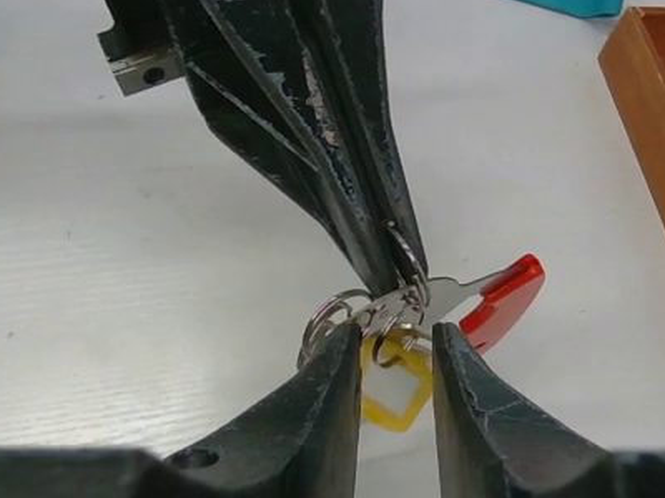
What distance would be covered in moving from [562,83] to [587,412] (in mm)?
230

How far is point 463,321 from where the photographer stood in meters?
0.19

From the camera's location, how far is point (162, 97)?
40.0 centimetres

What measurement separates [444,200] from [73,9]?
0.860ft

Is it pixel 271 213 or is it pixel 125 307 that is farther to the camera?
pixel 271 213

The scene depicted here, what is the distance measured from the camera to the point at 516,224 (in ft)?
1.23

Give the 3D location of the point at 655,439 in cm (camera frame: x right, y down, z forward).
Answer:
(16.8, 9.9, 31.8)

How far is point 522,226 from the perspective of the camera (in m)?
0.38

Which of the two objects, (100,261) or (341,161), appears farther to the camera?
(100,261)

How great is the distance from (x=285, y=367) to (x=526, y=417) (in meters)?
0.24

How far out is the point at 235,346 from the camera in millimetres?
327

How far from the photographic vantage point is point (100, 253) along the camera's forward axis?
1.140 ft

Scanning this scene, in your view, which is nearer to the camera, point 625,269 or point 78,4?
point 625,269

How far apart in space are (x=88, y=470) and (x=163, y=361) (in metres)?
0.30

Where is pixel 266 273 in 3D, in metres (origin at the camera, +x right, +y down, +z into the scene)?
(-0.034, 0.013, 0.348)

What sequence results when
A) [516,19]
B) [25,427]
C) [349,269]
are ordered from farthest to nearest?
[516,19] > [349,269] > [25,427]

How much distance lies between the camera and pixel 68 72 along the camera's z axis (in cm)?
40.3

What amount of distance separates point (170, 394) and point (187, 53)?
194 millimetres

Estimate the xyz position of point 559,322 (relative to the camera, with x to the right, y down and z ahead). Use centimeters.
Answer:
(12.5, 4.1, 34.6)

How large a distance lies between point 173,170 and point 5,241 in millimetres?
91

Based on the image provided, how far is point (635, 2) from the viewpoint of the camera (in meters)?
0.48

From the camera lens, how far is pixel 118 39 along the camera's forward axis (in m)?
0.18

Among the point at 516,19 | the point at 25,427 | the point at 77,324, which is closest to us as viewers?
the point at 25,427
